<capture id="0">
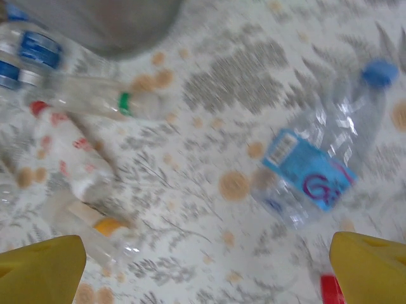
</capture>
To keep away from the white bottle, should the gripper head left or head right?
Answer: right
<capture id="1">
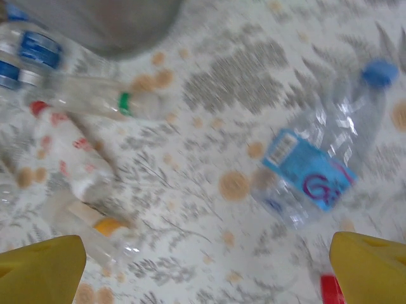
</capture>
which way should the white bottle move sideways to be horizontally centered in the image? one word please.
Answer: right
